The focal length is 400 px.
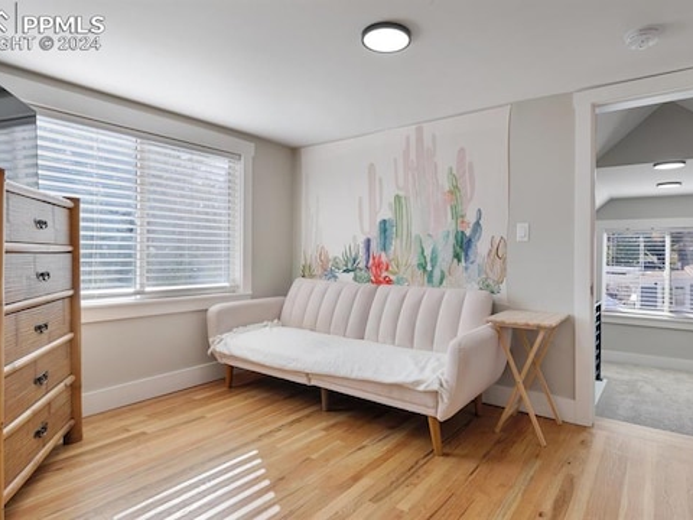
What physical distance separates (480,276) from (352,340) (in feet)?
3.62

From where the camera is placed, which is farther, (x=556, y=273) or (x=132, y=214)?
(x=132, y=214)

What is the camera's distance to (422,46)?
6.76ft

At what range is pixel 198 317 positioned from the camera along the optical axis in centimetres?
350

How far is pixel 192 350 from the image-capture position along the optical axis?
346 centimetres

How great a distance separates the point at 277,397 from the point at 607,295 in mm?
4588

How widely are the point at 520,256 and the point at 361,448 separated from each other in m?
1.66

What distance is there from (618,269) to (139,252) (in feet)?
18.3

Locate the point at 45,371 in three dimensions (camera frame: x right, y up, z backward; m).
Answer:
(-1.41, -0.53, -2.06)

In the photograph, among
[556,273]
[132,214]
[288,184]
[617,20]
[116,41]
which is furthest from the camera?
[288,184]

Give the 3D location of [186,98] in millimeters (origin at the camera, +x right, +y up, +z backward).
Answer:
(-1111, 1140, -2966)

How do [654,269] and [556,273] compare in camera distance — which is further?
[654,269]

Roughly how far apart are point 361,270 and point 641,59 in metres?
2.48

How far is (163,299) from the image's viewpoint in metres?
3.25

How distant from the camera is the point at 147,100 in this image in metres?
3.04

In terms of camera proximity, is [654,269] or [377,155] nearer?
[377,155]

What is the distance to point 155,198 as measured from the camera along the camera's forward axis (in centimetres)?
328

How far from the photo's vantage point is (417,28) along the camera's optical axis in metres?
1.89

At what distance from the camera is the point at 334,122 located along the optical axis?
11.0 ft

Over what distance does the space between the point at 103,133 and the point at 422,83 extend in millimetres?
2244

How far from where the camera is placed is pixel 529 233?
2703 mm

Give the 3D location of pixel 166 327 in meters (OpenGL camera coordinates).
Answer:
(-1.38, -0.52, -3.29)

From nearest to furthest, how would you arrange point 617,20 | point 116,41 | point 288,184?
1. point 617,20
2. point 116,41
3. point 288,184
